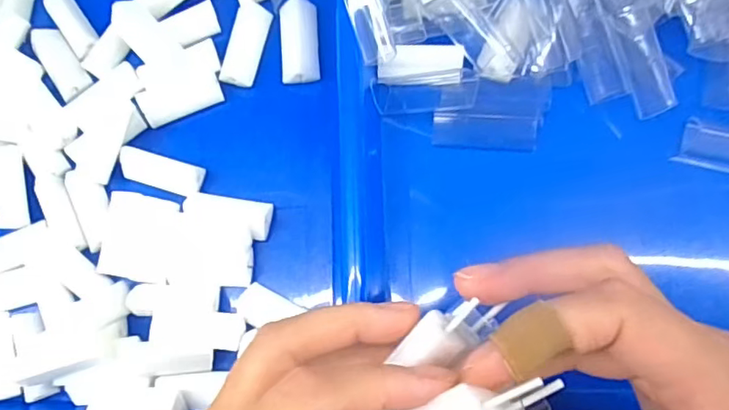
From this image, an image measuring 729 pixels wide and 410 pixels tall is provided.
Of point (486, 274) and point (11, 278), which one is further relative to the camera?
point (11, 278)

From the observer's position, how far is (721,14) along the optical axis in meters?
0.287

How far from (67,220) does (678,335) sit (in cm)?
29.2

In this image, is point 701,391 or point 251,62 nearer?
point 701,391

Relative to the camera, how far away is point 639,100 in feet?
0.957

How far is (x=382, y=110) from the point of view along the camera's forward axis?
31.3cm

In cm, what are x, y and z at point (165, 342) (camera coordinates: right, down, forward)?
(-10.0, 6.9, 27.2)

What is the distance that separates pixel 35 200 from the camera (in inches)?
12.15

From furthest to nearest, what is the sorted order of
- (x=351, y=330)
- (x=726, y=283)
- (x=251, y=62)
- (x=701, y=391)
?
1. (x=251, y=62)
2. (x=726, y=283)
3. (x=351, y=330)
4. (x=701, y=391)

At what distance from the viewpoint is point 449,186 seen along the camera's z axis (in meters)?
0.303

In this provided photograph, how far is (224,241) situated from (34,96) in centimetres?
14.7

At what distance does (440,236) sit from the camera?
299 mm

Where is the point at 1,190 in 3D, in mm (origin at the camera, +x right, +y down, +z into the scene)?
(-209, -8, 308)

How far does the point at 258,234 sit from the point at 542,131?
0.157 metres

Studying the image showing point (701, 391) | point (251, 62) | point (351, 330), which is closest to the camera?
point (701, 391)

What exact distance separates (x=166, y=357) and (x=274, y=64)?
17.1 centimetres

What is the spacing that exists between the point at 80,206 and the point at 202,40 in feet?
0.385

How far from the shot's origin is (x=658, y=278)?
28.2cm

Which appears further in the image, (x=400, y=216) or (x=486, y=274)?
(x=400, y=216)

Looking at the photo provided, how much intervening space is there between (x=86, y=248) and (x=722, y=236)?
0.327 meters

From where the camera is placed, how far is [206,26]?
1.067 ft

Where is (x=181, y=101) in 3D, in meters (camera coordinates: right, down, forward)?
(-0.105, -0.060, 0.317)

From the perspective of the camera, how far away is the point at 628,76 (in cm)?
29.1
